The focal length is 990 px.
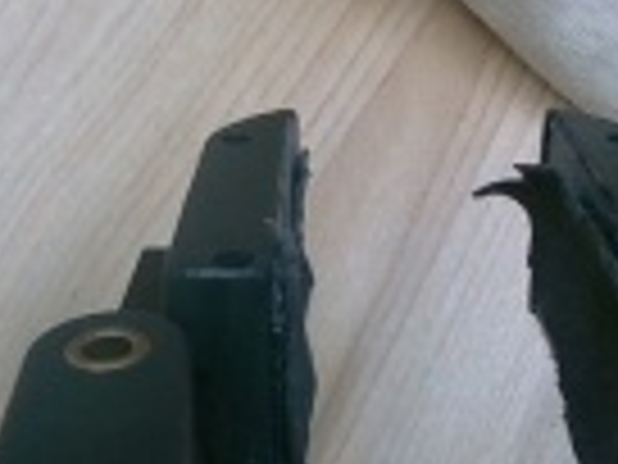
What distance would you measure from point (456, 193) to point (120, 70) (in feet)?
0.180

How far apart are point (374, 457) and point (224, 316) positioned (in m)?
0.070

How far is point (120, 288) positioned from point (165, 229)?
0.035 feet

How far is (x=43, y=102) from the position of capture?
14.7 cm

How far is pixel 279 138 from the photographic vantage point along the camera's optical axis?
0.333 feet

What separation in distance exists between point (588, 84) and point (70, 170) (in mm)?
81

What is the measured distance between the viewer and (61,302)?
14.1 centimetres

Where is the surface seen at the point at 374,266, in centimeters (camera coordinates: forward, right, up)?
(14.9, 1.0, -0.5)

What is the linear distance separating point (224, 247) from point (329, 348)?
6.6 centimetres

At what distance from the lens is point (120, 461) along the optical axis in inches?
2.49

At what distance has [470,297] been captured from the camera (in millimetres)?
150

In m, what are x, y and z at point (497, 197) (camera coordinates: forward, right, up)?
(0.154, 0.030, 0.005)

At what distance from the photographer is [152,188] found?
5.77 inches

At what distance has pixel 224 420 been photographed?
0.270 ft

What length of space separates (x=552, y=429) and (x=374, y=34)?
0.067 metres

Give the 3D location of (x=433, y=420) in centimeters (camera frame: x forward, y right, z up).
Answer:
(14.5, 1.9, -2.8)

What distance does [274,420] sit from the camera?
0.083 m

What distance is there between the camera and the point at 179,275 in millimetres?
80
